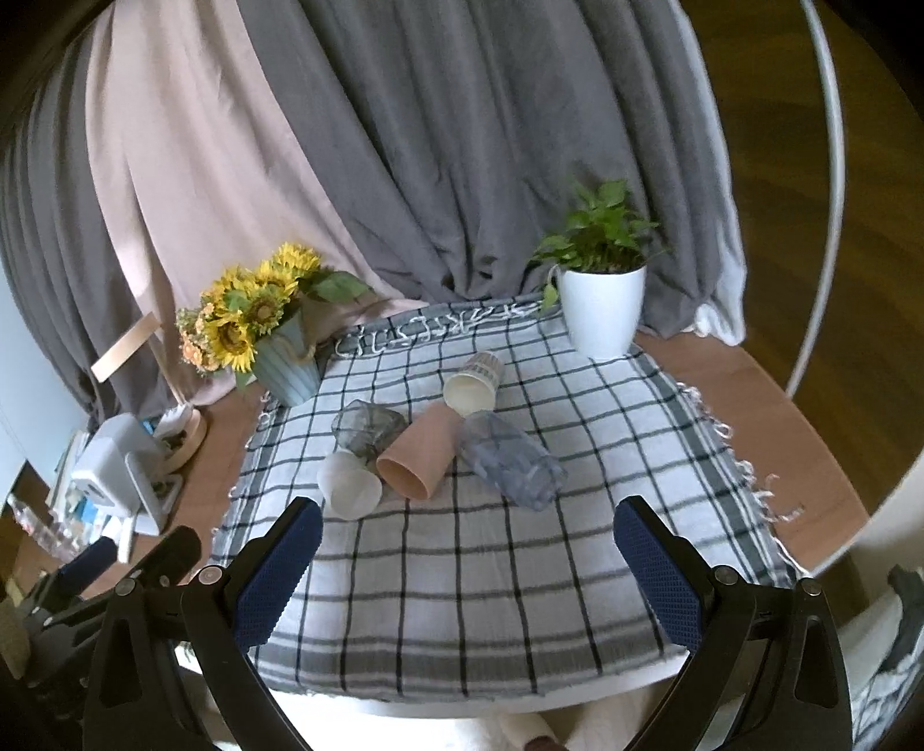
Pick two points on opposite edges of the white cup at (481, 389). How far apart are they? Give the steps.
Actual span ≈ 6.3 cm
Edges: (461, 369), (495, 403)
Apparent span = √((495 − 461)² + (403 − 369)²) = 48 px
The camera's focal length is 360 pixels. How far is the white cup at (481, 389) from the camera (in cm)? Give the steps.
Distance from the camera = focal length × actual span ÷ apparent span = 360 × 6.3 ÷ 48 = 47.2 cm
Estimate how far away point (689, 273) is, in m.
0.465
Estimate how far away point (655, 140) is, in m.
0.352
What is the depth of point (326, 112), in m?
0.391
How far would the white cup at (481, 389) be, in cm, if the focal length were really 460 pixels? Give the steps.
Distance from the camera = focal length × actual span ÷ apparent span = 460 × 6.3 ÷ 48 = 60.4 cm
